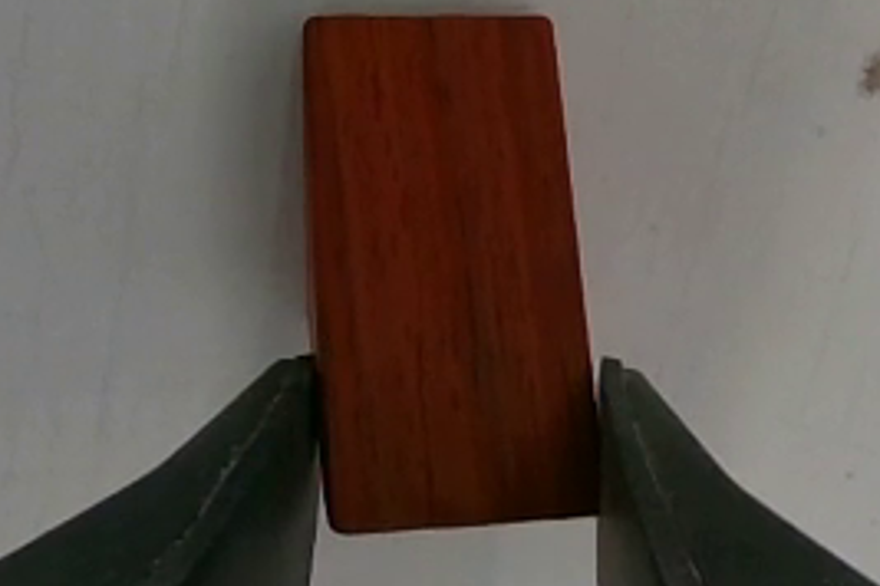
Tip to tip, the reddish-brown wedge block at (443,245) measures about 0.058 m.
